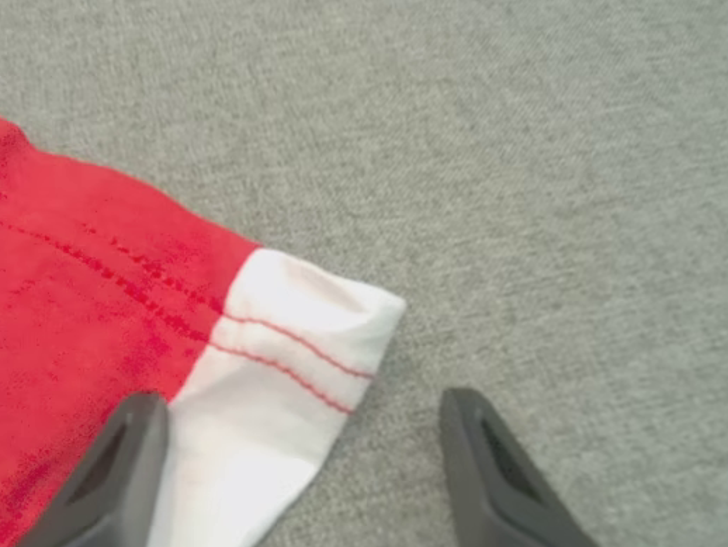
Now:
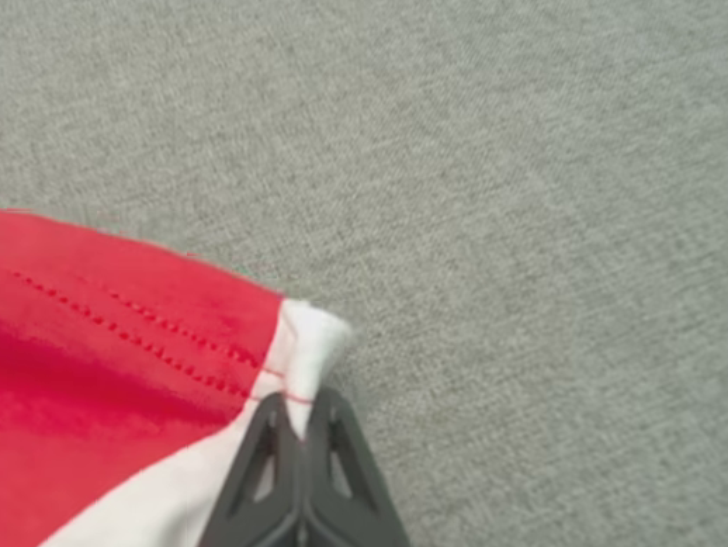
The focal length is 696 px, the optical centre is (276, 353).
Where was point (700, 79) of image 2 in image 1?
out of view
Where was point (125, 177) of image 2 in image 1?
[349, 109]
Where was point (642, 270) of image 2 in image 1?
out of view
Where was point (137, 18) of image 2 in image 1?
out of view
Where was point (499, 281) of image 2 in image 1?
out of view
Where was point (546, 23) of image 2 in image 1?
out of view
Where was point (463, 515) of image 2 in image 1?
out of view
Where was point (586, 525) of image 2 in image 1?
out of view
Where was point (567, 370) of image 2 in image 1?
out of view
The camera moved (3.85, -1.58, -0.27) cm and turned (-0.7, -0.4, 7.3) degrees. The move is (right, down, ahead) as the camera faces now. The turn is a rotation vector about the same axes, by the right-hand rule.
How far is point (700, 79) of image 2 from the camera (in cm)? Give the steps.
Match in image 1: out of view, so can't triangulate
Depth by eye ≈ 13.8 cm
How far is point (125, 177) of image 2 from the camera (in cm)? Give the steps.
Match in image 1: (349, 109)
Lens distortion: small
Corrected for the turn = (349, 109) rotated by (0.7, 0.4, -7.3) degrees = (322, 92)
Disparity in x = 322 − 125 = 197 px
Pixels from centre = 322 − 276 = 46 px
Depth = (focal length × move right − pixels from centre × move ahead) ÷ disparity = (696 × 3.85 − 46 × (-0.27)) ÷ 197 = (2679.6 − (-12.42)) ÷ 197 = 2692.02 ÷ 197 = 13.7 cm
